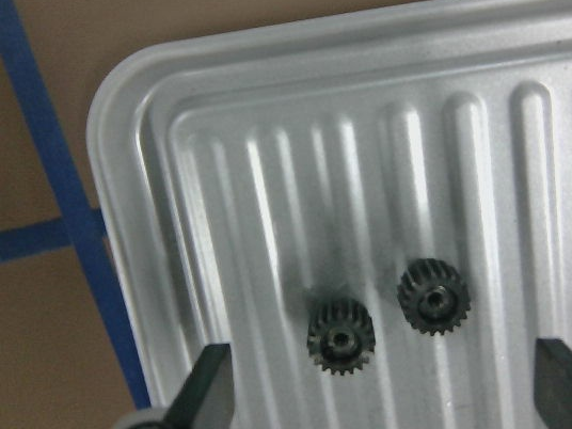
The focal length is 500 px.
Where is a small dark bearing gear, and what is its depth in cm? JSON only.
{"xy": [432, 290], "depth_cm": 15.3}
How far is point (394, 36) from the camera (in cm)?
14.7
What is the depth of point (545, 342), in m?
0.139
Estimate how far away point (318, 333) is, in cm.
15.4
